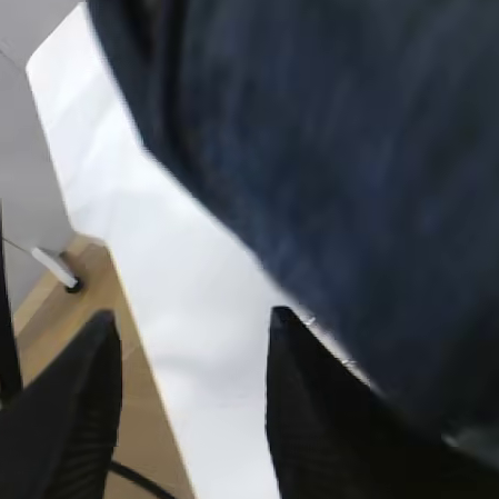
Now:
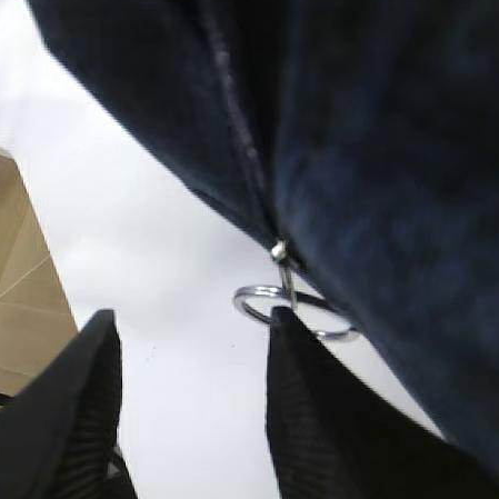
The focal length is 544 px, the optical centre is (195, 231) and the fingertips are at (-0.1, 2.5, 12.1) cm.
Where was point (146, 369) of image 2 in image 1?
[209, 419]
